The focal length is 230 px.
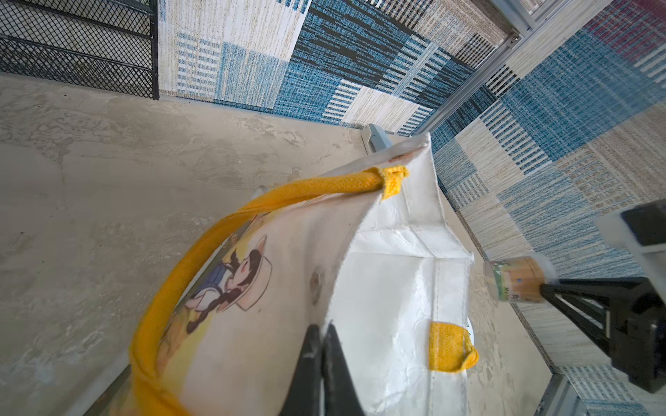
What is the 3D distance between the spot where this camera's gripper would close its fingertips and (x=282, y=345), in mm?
17

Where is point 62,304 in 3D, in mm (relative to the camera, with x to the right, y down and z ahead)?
(-260, 96, 232)

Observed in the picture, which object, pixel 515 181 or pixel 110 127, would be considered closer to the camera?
pixel 110 127

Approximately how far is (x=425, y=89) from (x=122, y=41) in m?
0.68

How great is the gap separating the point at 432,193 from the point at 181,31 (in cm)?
44.1

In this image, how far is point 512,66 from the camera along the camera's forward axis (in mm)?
615

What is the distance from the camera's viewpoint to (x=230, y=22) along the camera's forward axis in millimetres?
386

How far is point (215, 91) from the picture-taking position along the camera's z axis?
0.47 meters

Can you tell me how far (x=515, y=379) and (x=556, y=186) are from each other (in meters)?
0.42

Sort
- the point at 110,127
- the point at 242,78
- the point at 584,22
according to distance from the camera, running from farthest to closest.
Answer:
the point at 584,22 > the point at 242,78 > the point at 110,127

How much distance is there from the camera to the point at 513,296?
0.32 m

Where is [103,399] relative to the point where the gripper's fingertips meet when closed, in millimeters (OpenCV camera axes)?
(-202, 121, 120)

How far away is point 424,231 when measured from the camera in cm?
23.4

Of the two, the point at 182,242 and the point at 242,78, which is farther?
the point at 242,78

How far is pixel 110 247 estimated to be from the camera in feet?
0.89

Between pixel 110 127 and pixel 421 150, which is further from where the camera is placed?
pixel 110 127

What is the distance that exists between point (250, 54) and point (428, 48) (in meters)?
0.41

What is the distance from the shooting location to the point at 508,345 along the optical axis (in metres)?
0.53

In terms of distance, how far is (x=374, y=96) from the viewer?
62.6 centimetres

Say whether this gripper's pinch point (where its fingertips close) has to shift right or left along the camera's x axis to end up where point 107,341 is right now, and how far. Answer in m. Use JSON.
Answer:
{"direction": "left", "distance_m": 0.216}

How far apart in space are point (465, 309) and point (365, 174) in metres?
0.22

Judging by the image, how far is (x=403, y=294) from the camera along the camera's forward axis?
0.769ft

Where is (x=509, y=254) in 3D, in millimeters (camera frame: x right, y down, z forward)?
(514, 135, 636)

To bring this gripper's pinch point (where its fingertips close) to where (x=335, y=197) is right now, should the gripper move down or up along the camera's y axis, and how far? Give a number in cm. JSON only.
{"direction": "up", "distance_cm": 5.3}

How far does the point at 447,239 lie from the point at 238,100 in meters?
0.47

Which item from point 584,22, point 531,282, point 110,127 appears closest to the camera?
point 531,282

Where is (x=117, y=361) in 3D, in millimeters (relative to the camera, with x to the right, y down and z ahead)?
(-203, 149, 231)
